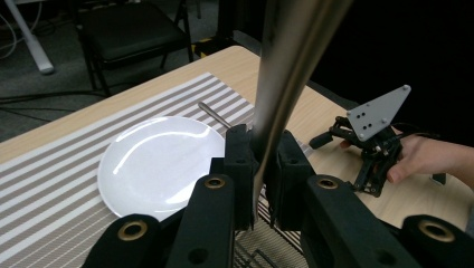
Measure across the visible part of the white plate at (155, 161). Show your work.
True size ≈ 19.2 cm
Opposite edges: (117, 215), (190, 118)
Apparent size = sqrt((190 - 117)^2 + (215 - 118)^2) = 121 px
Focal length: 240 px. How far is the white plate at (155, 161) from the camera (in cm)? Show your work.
Distance from the camera = focal length * true size / apparent size = 240 * 19.2 / 121 = 38.1 cm
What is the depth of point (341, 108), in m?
0.524
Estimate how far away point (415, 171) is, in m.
0.340
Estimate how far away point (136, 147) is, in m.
0.398
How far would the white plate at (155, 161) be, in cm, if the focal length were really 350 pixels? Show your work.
Distance from the camera = focal length * true size / apparent size = 350 * 19.2 / 121 = 55.5 cm
